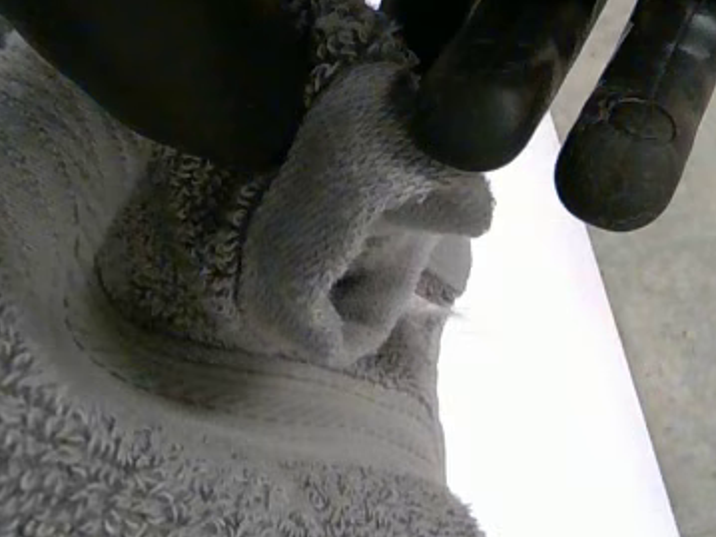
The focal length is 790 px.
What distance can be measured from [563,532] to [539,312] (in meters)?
0.141

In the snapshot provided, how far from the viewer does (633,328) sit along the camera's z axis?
25.46 inches

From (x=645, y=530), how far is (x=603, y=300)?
201 mm

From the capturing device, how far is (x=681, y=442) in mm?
600

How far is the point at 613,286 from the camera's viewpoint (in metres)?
0.668

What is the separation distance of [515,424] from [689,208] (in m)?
0.350

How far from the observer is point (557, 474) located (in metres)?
0.415

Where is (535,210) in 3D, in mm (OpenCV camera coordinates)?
(129, -42, 568)

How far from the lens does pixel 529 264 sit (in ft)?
1.670

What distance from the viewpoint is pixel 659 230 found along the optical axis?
660 millimetres

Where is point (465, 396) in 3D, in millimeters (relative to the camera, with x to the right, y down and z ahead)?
(48, 56, 353)

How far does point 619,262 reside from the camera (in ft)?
2.199

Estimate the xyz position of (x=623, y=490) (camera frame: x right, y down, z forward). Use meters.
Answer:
(0.169, 0.140, 0.503)

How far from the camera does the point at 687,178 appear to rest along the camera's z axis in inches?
25.96

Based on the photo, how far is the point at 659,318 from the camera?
63.8 centimetres
